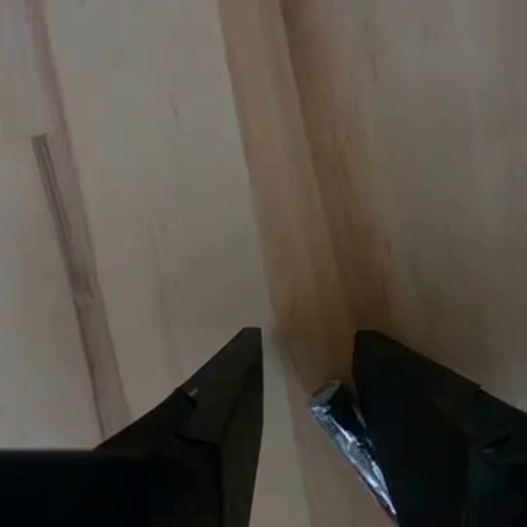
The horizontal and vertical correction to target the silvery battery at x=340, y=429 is 0.6 cm to the right and 1.3 cm down.
